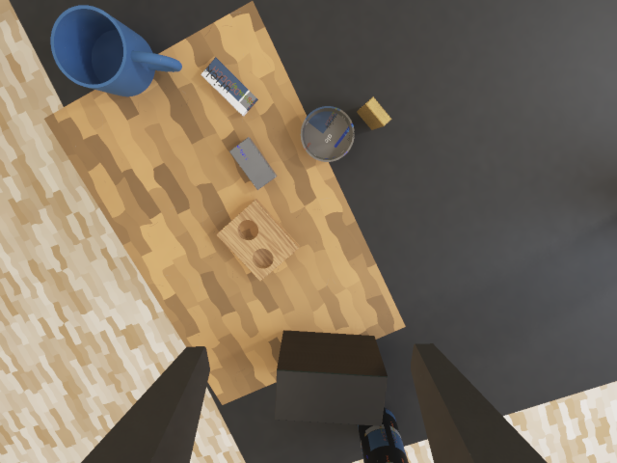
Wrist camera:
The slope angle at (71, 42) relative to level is 90°.
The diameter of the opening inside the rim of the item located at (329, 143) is 2.2 inches.
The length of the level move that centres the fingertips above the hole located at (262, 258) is 3.1 inches.
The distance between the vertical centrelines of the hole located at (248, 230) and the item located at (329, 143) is 5.7 inches.
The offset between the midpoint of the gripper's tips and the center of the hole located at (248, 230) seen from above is 3.1 inches.
